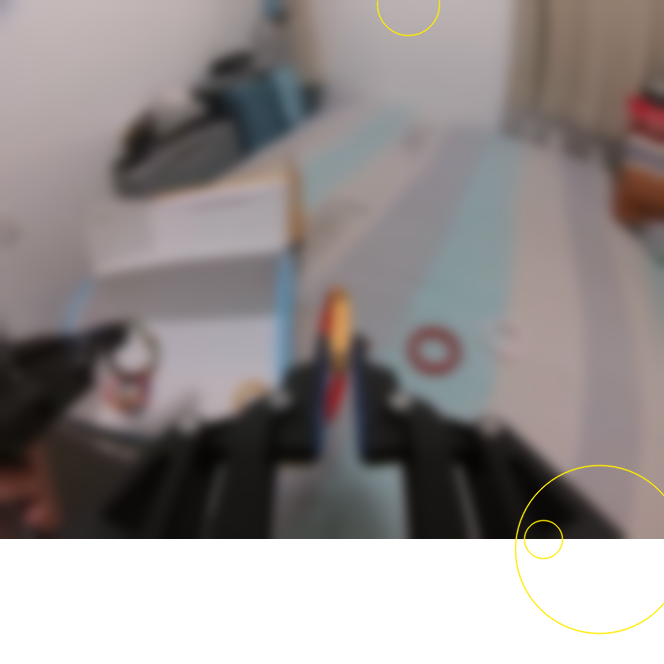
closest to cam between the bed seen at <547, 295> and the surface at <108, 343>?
surface at <108, 343>
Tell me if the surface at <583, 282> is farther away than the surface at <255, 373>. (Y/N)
Y
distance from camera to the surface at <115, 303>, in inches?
15.6
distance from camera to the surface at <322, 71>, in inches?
43.1
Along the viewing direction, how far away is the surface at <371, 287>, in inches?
18.1
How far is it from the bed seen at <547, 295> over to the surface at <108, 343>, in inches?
23.5
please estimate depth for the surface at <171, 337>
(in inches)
16.0
